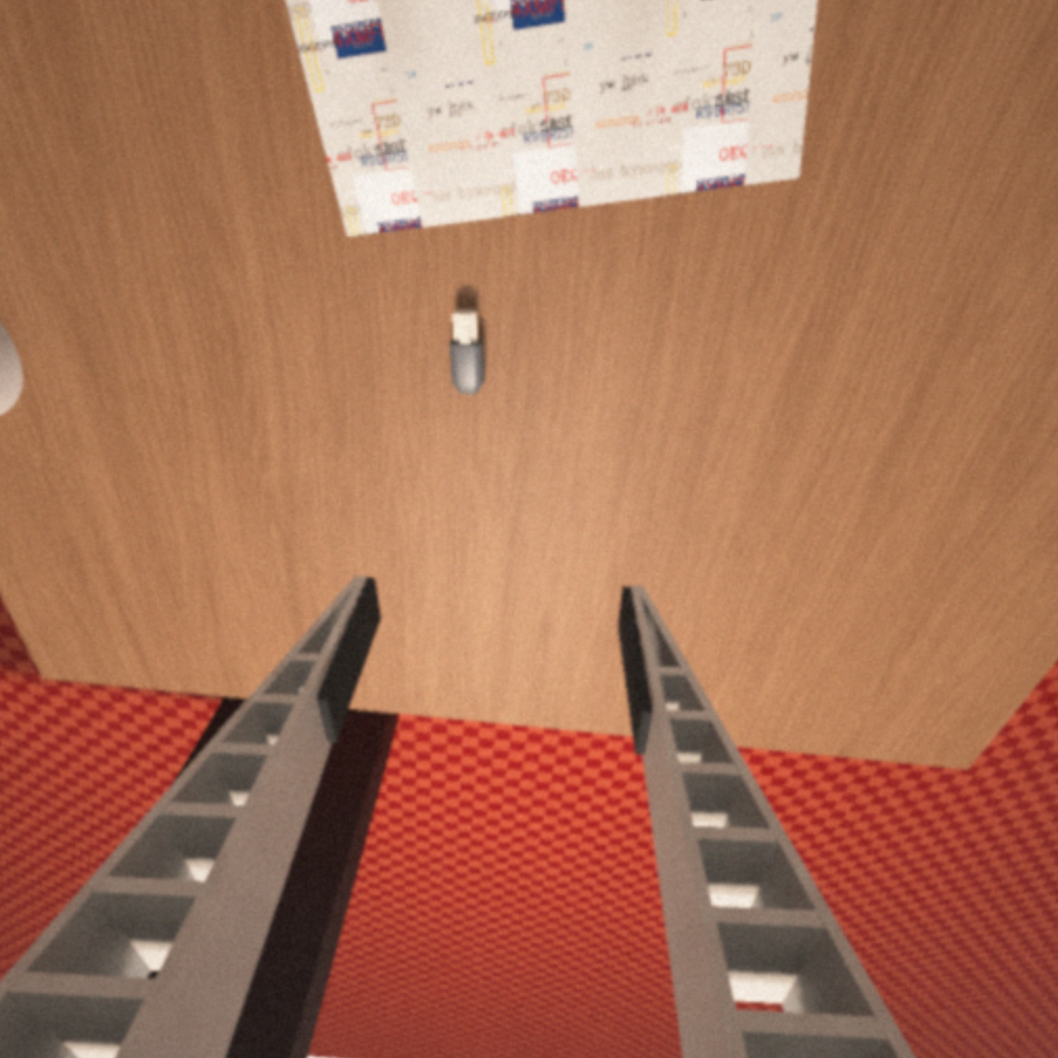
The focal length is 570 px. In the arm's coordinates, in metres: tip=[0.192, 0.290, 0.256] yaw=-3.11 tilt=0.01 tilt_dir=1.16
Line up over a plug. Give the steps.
Plug: pixel (467, 352)
Spot straight below the gripper: (528, 359)
Error right in the image ~ -0.031 m
Error up in the image ~ 0.007 m
Image right, in the arm's axes = (cos(yaw), sin(yaw)) = (cos(-3.11), sin(-3.11)) = (-1.000, -0.032)
Image up, in the arm's axes = (-sin(yaw), cos(yaw)) = (0.032, -1.000)
Move = error right * image right + error up * image up = -0.031 * (-1.000, -0.032) + 0.007 * (0.032, -1.000) = (0.031, -0.006) m
Target = tip + move = (0.192, 0.290) + (0.031, -0.006) = (0.223, 0.284) m
Distance to move = sqrt(0.031**2 + (-0.006)**2) = 0.032 m
Lined up before moving (within 0.02 m)? 0.032 >= 0.02, so no
